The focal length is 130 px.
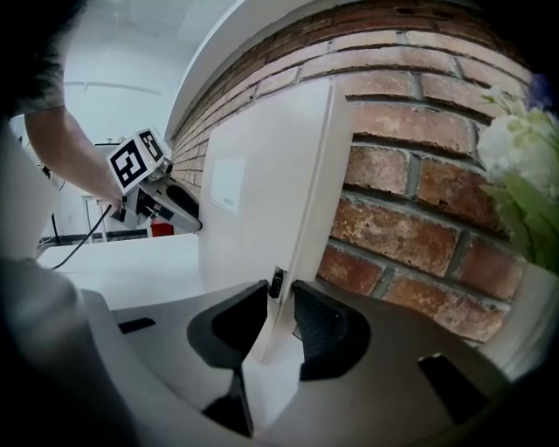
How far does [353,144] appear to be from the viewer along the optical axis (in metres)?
0.129

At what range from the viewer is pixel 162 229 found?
998 millimetres

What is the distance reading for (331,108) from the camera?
0.084m

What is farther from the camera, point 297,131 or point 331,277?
point 331,277

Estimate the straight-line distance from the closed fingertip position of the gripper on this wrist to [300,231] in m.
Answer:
0.049

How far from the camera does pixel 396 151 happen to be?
0.101 meters

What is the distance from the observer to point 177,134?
1.128 meters

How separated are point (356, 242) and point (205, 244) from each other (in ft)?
0.744

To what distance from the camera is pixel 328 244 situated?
15.5 centimetres

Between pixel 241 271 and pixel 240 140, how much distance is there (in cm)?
15.1

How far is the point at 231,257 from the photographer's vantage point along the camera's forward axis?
0.148 m

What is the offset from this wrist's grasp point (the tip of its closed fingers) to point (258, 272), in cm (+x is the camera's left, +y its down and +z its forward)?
(1.4, 0.0, 1.6)

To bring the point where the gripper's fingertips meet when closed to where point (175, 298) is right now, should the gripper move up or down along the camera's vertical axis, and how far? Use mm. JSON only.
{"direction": "down", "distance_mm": 108}

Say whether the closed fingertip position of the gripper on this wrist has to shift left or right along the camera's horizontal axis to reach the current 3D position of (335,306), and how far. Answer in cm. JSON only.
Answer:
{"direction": "right", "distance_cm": 3.8}

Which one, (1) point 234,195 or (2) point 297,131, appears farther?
(1) point 234,195

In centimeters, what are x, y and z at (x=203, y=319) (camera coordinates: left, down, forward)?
(3.7, 4.8, 4.8)

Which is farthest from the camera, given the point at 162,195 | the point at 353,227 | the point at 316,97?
the point at 162,195

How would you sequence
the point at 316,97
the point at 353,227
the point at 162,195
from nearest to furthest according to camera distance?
the point at 316,97, the point at 353,227, the point at 162,195

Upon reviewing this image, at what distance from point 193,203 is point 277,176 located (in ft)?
0.745

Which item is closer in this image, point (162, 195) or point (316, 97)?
point (316, 97)

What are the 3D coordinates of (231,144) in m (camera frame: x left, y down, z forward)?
(0.063, -0.094, 0.150)

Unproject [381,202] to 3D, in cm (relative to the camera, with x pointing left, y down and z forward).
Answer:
(-10.4, -1.6, 11.7)

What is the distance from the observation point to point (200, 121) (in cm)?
51.8

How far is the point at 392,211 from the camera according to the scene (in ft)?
0.359

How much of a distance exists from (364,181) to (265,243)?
0.122 meters

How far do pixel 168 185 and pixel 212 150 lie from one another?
110 millimetres

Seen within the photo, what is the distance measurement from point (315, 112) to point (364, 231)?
12.5 centimetres
